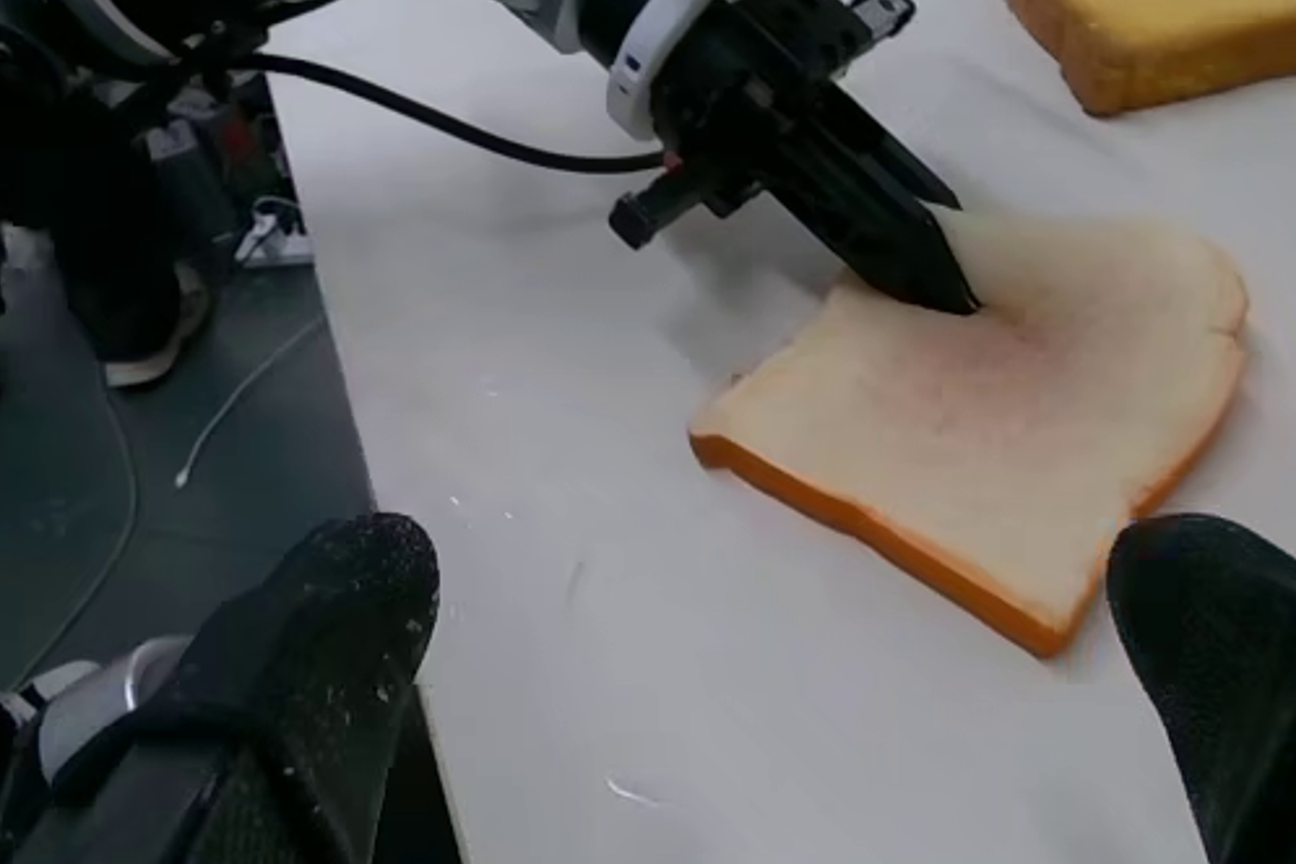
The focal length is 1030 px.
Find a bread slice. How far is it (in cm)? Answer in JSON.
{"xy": [982, 448], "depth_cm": 24.5}
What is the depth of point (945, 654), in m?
0.224
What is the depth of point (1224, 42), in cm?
33.0
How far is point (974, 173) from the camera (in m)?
0.325
